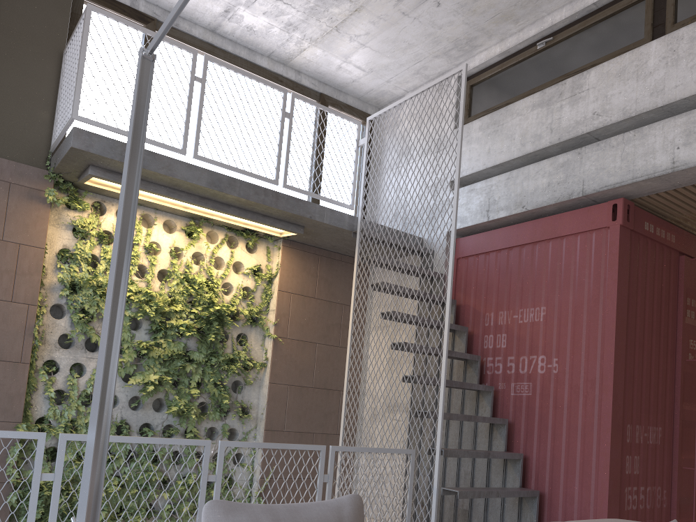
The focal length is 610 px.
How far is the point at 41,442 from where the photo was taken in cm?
325

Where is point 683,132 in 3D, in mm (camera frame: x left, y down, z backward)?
(-2496, -938, -4775)

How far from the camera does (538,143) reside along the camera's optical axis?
5.89 metres

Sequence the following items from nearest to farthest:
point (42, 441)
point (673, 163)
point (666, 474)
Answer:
point (42, 441), point (673, 163), point (666, 474)

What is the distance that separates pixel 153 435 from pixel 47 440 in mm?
967

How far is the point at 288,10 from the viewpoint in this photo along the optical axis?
21.2 feet

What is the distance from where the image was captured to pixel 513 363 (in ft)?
18.5

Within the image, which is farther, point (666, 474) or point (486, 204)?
point (486, 204)

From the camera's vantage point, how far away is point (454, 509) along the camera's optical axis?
221 inches

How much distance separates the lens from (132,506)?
5463mm

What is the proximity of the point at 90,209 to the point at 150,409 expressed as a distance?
1.95 metres

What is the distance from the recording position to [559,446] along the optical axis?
504 centimetres

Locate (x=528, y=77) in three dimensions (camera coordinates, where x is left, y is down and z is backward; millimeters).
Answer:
(-1764, -1769, -6330)

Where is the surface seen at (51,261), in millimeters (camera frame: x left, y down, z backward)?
(2650, 7, -5513)

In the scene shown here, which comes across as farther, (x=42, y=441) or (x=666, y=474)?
(x=666, y=474)

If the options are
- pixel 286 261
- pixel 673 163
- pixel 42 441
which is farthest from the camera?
pixel 286 261

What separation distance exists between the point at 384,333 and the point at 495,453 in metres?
2.40

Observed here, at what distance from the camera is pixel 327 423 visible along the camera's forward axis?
6.74 metres

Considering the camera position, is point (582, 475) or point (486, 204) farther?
point (486, 204)

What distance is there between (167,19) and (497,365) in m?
4.27

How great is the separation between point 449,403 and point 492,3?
3.78 meters

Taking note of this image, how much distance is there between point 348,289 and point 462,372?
1827 mm

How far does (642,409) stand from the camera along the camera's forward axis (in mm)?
5061
